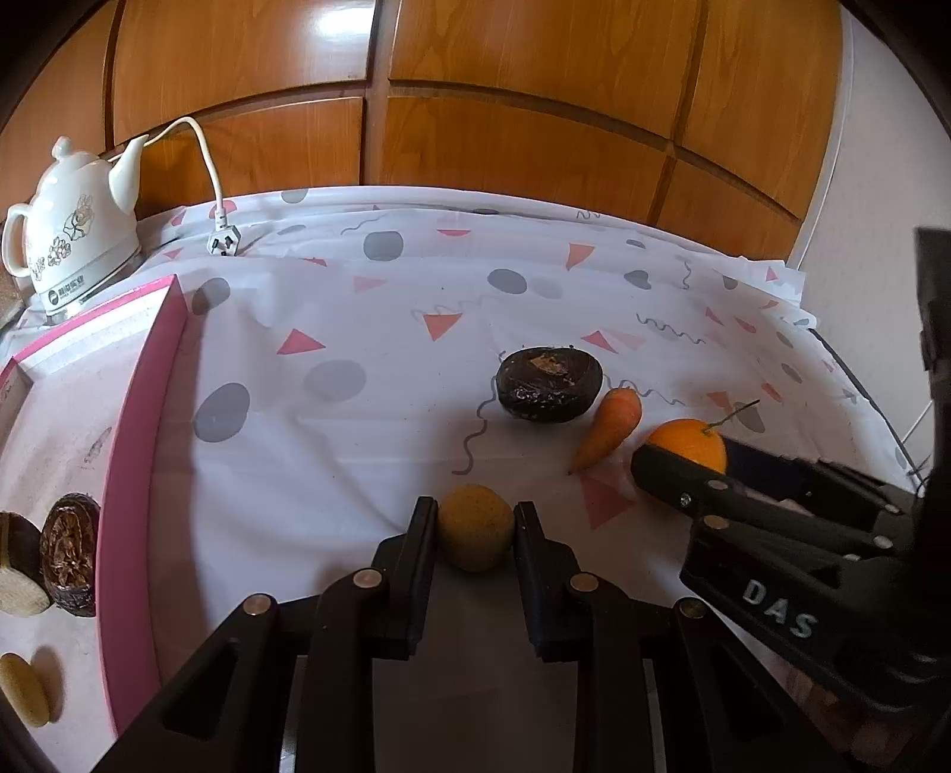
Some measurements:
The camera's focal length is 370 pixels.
Between the orange located at (682, 436) and the small yellow fruit located at (476, 521), the one closer to the camera is the small yellow fruit.
The physical width of the dark brown fruit located at (542, 385) comes out to 4.6 centimetres.
Seen from the camera, the dark brown fruit located at (542, 385) lies at a depth of 14.6 centimetres.
Seen from the camera, the carrot located at (619, 411) lies at a depth of 15.4 centimetres.
